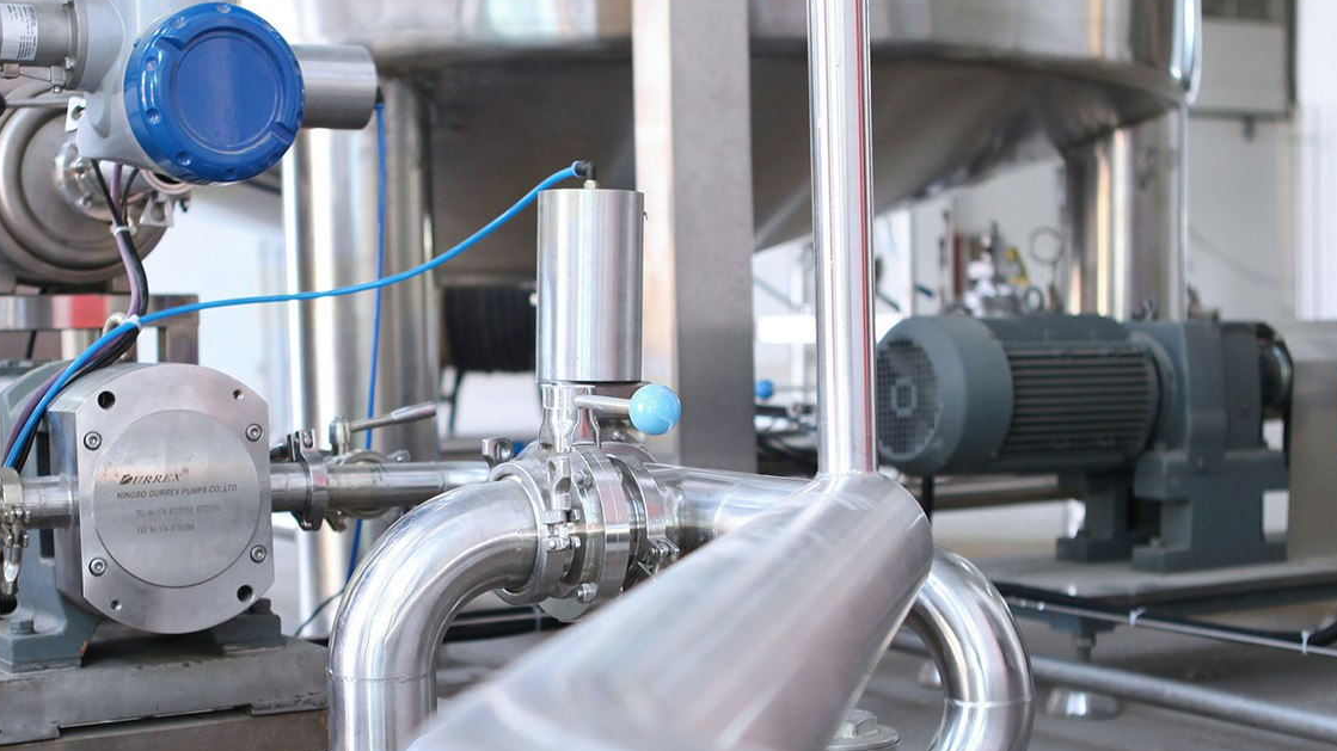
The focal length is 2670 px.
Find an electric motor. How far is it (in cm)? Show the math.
Location: (1016, 395)
Edge pixels: (876, 398), (1163, 391)
Apparent span = √((1163 − 876)² + (398 − 391)²) = 287 px
Actual span ≈ 35.7 cm
Depth = focal length × actual span ÷ apparent span = 2670 × 35.7 ÷ 287 = 332.1 cm
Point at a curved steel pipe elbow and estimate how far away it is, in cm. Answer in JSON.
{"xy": [411, 632], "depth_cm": 184.6}
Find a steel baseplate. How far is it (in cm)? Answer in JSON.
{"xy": [86, 681], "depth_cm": 220.4}
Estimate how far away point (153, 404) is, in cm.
213.1
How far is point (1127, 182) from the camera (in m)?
3.773
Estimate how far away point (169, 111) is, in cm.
204.3
